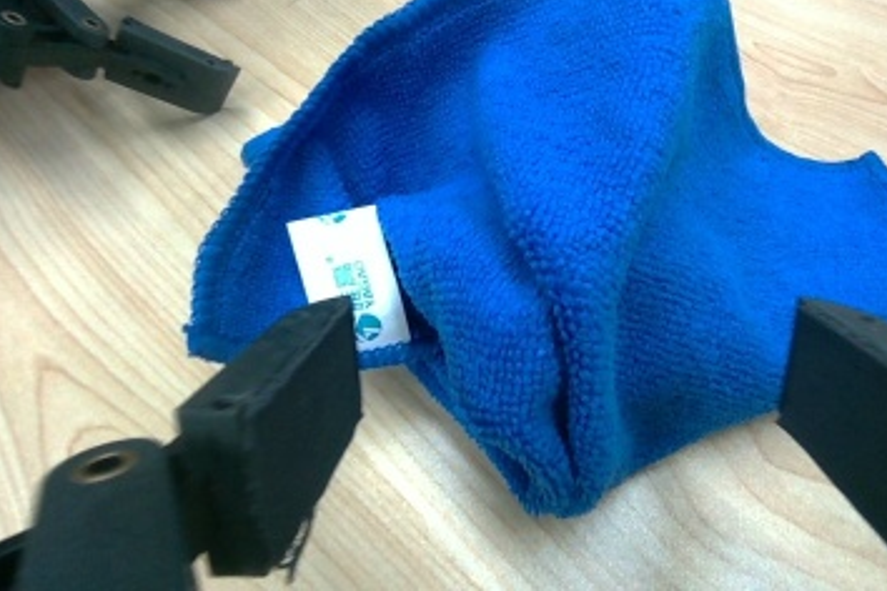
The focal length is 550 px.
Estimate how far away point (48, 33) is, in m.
0.18
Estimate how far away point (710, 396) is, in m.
0.13
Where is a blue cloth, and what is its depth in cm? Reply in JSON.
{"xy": [615, 234], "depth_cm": 10.7}
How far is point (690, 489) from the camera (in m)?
0.14
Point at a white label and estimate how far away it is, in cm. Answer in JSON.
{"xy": [337, 239], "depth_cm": 13.4}
